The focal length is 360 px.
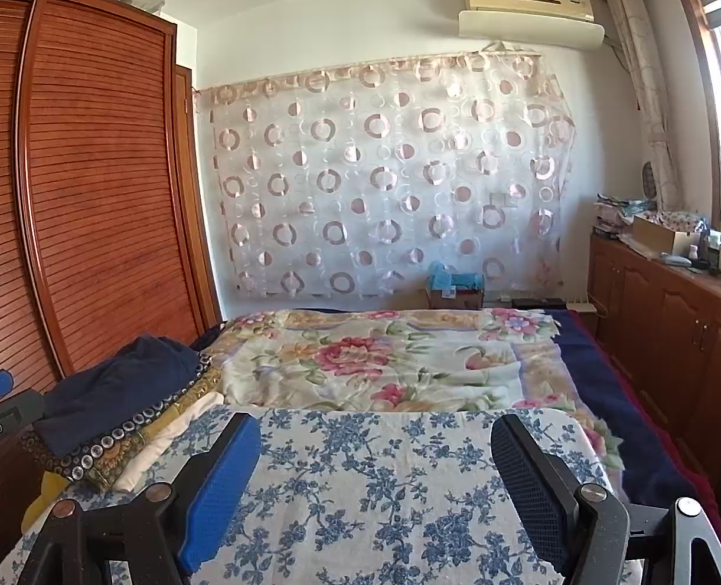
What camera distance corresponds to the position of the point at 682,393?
101.9cm

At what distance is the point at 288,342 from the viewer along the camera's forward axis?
1.351m

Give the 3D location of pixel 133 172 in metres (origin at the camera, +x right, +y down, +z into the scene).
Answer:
(-0.759, -0.418, 1.017)

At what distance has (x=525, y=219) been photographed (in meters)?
1.945

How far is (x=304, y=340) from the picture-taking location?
137.1 cm

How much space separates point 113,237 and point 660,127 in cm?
250.0

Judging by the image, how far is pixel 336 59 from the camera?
1876 millimetres

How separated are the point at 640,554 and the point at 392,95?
7.170 ft

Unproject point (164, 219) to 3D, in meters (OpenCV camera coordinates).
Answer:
(-0.719, -0.280, 1.202)

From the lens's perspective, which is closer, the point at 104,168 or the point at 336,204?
the point at 104,168

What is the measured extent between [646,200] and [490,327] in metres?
1.296

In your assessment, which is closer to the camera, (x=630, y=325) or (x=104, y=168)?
(x=104, y=168)

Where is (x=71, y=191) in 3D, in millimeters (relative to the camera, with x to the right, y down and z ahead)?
(-799, -302, 759)

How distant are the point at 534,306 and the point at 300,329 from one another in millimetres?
1303

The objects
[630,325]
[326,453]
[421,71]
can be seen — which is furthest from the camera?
[421,71]

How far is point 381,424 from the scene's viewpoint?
45.1 centimetres

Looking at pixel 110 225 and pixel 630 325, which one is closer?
pixel 110 225

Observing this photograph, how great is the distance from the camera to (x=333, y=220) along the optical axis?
2144 mm

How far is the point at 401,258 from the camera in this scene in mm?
2149

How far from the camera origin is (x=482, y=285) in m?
1.995

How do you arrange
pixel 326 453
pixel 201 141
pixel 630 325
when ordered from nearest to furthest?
pixel 326 453 → pixel 630 325 → pixel 201 141

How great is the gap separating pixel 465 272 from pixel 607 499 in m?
2.121

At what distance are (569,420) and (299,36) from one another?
2380mm
